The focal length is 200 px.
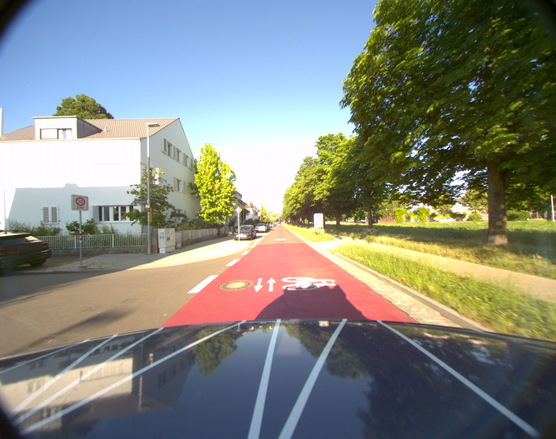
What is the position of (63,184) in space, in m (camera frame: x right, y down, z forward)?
(-14.79, -2.59, 13.41)

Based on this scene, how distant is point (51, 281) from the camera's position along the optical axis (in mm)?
6994

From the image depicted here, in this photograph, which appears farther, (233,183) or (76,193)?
(233,183)

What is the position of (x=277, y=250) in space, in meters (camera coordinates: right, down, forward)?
(-0.12, 1.80, 12.38)

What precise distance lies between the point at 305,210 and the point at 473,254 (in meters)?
41.2

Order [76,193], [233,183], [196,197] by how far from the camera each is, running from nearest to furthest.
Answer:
[76,193] → [196,197] → [233,183]

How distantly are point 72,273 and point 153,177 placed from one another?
6.51 m

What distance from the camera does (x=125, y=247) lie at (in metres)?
10.8

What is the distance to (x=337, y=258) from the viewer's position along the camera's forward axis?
858 centimetres

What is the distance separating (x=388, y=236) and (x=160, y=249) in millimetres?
16041

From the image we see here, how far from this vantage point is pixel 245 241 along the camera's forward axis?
61.4 ft

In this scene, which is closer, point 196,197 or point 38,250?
point 38,250

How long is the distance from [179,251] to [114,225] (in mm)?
5338

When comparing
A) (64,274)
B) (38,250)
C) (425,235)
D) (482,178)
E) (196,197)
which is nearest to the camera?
(64,274)

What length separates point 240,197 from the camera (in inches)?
2020

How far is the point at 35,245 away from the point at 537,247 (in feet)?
73.8

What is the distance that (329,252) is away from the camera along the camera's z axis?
10.6 metres

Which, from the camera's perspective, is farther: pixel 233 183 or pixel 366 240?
pixel 233 183

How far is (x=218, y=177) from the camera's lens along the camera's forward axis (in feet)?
73.7

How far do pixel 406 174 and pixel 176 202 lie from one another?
18482 mm

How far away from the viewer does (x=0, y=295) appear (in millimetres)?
5447

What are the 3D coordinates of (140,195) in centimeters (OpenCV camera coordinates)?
(-840, -159, 1180)

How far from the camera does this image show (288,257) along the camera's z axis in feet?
32.2
